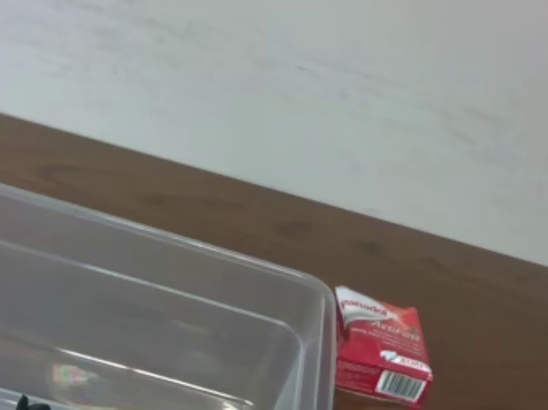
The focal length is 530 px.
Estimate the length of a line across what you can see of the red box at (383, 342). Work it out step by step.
True size ≈ 7.5 cm
Endpoints: (383, 301), (385, 400)
Apparent size = √((385 - 383)² + (400 - 301)²) = 99 px
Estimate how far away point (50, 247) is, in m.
0.273
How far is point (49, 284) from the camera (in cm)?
28.3
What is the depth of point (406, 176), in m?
0.602
